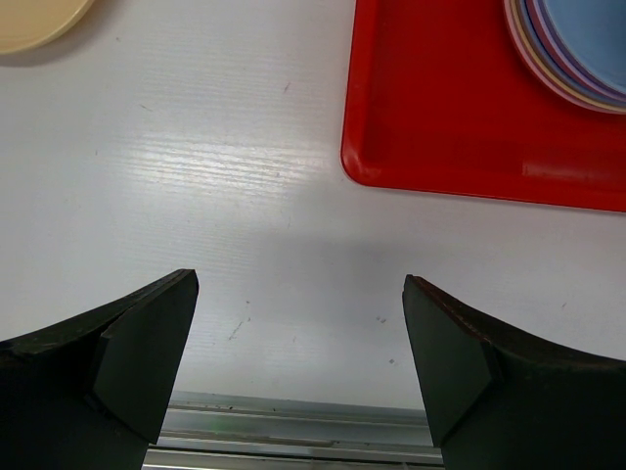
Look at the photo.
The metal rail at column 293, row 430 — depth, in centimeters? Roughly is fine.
about 36 centimeters
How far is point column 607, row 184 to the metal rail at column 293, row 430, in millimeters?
about 353 millimeters
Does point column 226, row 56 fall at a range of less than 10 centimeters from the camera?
no
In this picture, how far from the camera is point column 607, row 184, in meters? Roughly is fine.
about 0.32 meters
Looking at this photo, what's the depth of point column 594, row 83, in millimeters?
about 257 millimeters
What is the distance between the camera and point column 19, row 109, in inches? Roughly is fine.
about 12 inches
